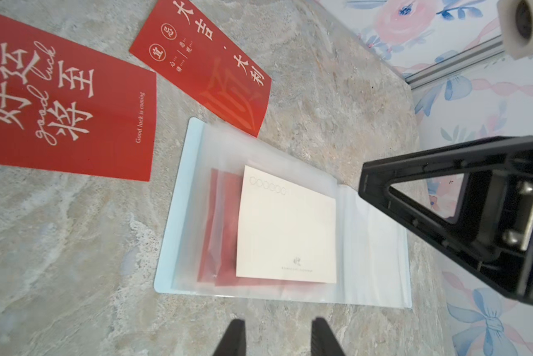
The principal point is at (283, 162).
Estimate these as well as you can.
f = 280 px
Suppose the camera sits at the origin with axes x right, y down, z forward. Where, in centimeters, is the white-backed card? (0.7, 4.4, 28.4)
